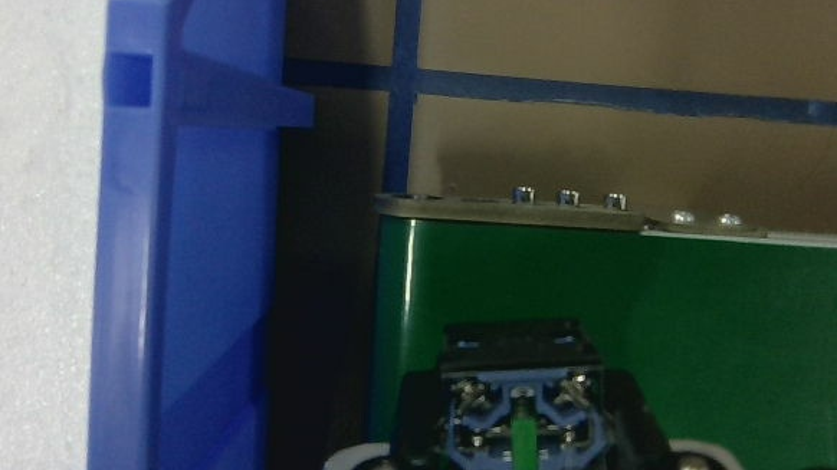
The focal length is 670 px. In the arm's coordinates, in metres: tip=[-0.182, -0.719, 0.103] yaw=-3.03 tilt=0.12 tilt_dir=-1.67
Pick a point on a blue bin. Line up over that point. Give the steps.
Blue bin: at (196, 99)
Where the gripper would land: (490, 314)
Error right in the image ≈ -0.070 m
Error up in the image ≈ 0.076 m
Image right, in the arm's axes = (cos(yaw), sin(yaw)) = (cos(-3.03), sin(-3.03)) = (-0.994, -0.111)
Image up, in the arm's axes = (-sin(yaw), cos(yaw)) = (0.111, -0.994)
Move = error right × image right + error up × image up = -0.070 × (-0.994, -0.111) + 0.076 × (0.111, -0.994) = (0.078, -0.068) m
Goal = tip + move = (-0.182, -0.719) + (0.078, -0.068) = (-0.104, -0.787) m
Distance to move = √(0.078² + (-0.068)²) = 0.103 m
Lined up already (within 0.02 m)? 0.103 ≥ 0.02, so no
